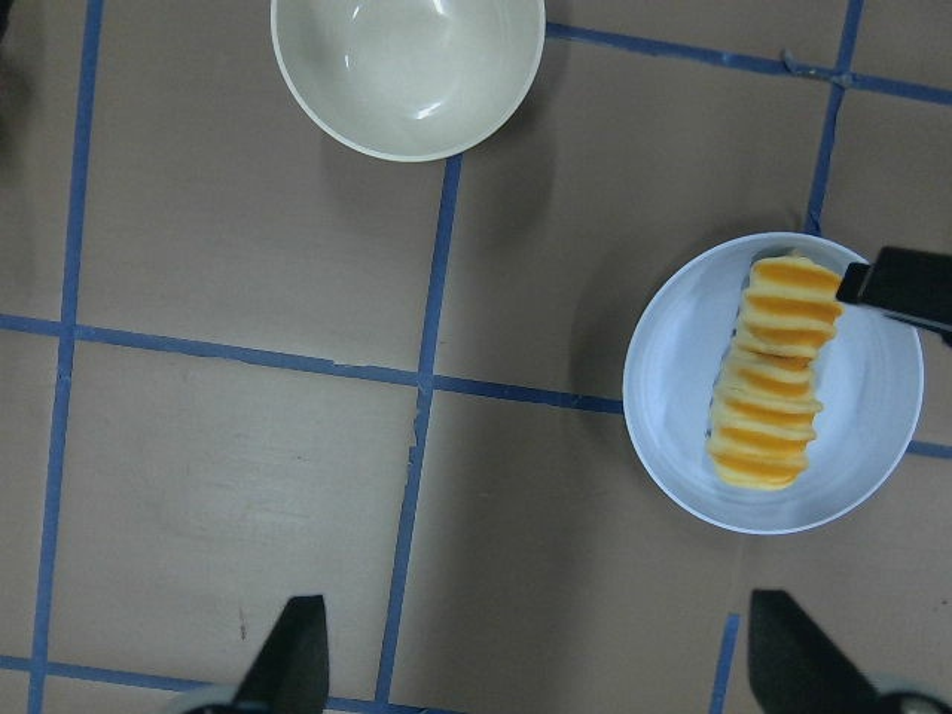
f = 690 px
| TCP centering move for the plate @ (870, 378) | 25.4 centimeters right, 0.9 centimeters up |
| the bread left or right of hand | Right |
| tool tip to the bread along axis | 27.7 centimeters |
